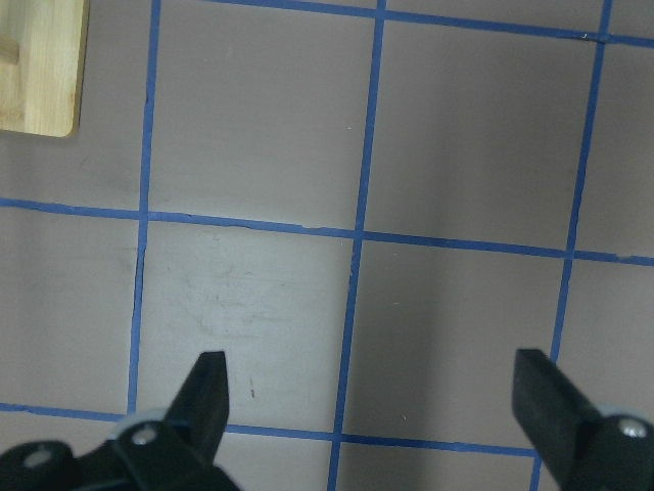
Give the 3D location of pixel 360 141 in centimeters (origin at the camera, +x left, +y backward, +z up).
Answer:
(-2.7, -52.1, 11.1)

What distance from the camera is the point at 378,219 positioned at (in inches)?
20.87

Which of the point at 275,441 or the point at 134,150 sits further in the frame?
the point at 275,441

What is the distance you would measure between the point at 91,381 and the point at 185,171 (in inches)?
10.38

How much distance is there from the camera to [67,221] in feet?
1.726

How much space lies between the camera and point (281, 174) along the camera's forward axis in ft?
1.719

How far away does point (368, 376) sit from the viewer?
54.9 centimetres

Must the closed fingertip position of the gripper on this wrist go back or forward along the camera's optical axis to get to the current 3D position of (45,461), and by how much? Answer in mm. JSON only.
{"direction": "back", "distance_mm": 68}

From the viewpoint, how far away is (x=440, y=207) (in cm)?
53.0

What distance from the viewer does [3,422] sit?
0.549 metres

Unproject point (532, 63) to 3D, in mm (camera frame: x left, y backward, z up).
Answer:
(-214, -516, 194)

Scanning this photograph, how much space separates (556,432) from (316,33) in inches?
19.04

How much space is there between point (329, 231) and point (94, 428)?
355 mm

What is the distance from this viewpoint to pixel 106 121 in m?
0.516

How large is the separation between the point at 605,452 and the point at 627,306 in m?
0.536

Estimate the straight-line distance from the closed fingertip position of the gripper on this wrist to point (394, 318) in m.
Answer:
0.390

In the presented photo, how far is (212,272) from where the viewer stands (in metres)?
0.534

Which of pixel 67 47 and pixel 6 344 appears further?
pixel 6 344

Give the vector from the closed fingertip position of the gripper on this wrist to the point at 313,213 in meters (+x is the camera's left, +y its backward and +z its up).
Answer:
(0.036, -0.369, 0.072)

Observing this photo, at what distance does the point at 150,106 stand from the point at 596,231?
0.510 meters

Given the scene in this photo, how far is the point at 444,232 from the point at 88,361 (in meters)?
0.428

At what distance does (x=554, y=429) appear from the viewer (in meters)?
0.116

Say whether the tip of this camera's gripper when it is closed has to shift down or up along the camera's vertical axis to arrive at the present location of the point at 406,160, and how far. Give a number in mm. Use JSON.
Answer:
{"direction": "up", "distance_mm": 130}

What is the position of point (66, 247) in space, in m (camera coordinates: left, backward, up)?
(0.297, -0.529, -0.004)

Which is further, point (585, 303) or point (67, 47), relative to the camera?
point (585, 303)
